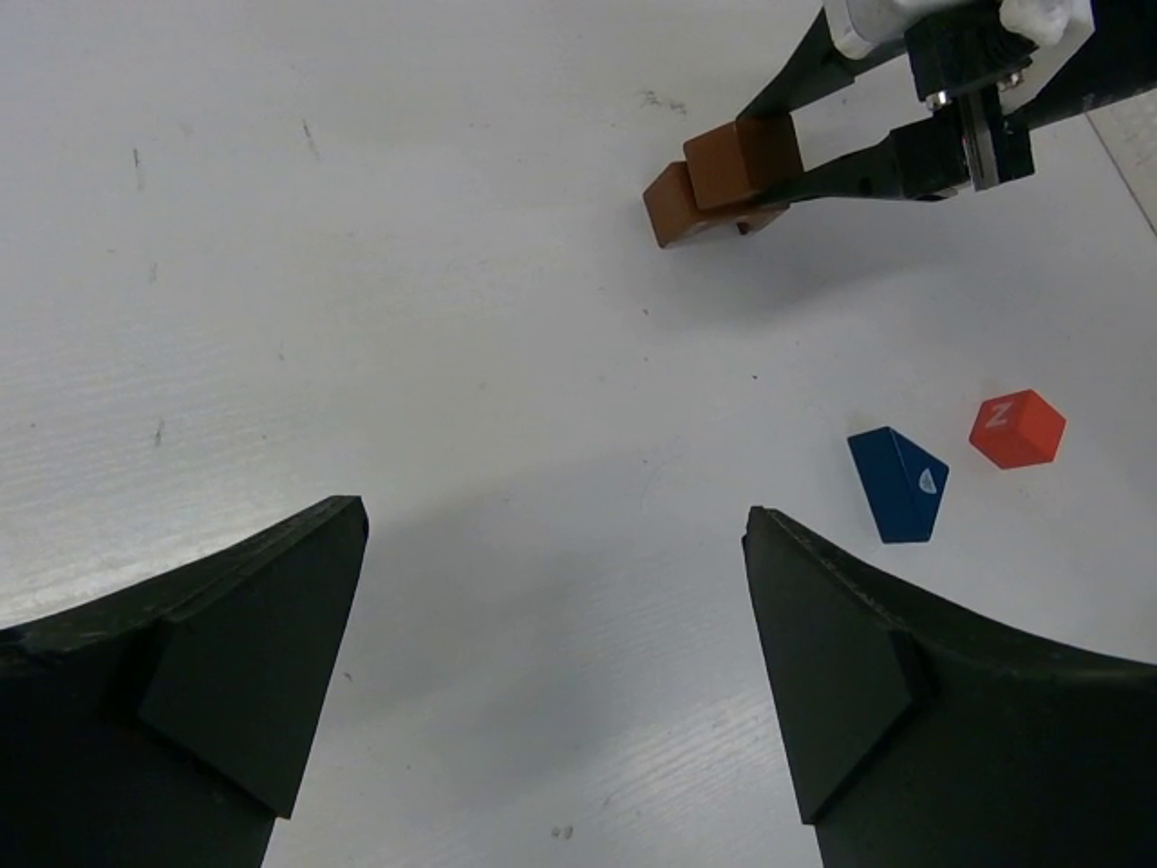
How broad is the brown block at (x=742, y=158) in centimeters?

About 3.2 cm, judging by the image.

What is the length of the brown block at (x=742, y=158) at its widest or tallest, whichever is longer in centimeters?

It measures roughly 4.6 cm.

